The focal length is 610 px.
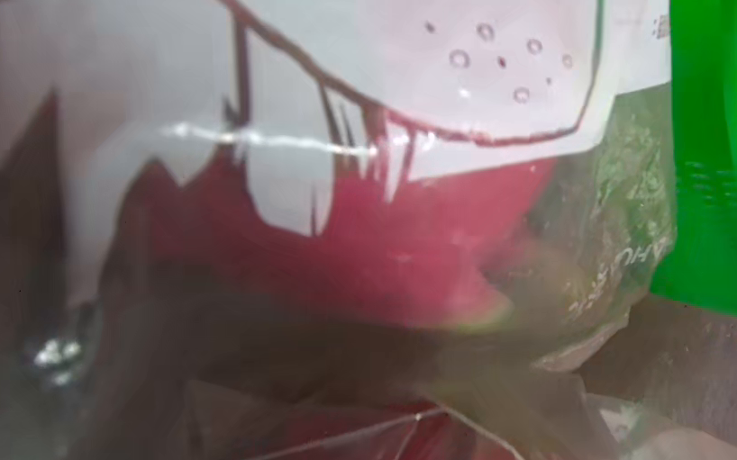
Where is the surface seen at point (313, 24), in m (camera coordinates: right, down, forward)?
(-0.007, -0.028, 0.090)

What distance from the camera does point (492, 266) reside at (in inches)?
5.14

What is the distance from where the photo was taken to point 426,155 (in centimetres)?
10.4

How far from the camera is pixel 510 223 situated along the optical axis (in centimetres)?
12.6

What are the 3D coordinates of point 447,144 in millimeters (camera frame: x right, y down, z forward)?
(14, -14, 105)

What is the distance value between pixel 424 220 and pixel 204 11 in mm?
50

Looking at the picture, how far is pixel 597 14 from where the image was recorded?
0.399 ft

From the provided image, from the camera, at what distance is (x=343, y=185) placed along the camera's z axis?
10.1 centimetres

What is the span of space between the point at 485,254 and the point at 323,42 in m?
0.057

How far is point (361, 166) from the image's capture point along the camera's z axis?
0.329ft

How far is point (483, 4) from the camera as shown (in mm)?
102

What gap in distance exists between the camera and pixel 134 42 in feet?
0.272

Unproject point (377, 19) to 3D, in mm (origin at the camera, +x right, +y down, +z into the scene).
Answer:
(2, -30, 93)

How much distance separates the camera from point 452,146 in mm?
106

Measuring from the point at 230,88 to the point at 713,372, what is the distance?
559mm
